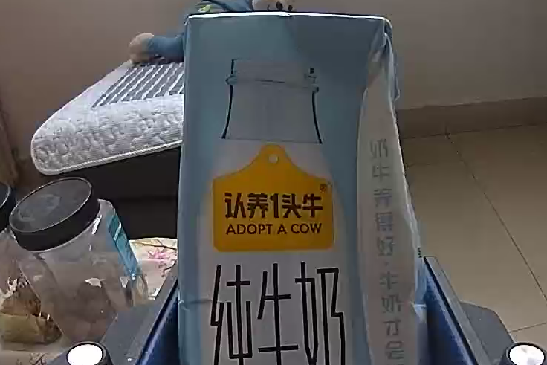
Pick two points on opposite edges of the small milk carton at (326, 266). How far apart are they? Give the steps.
Physical span ≈ 5.2 cm
Opposite edges: (178, 271), (421, 263)
Apparent span = √((421 - 178)² + (271 - 263)²) = 243 px
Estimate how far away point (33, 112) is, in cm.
127.6
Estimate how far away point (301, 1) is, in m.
1.16
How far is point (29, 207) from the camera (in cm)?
38.0
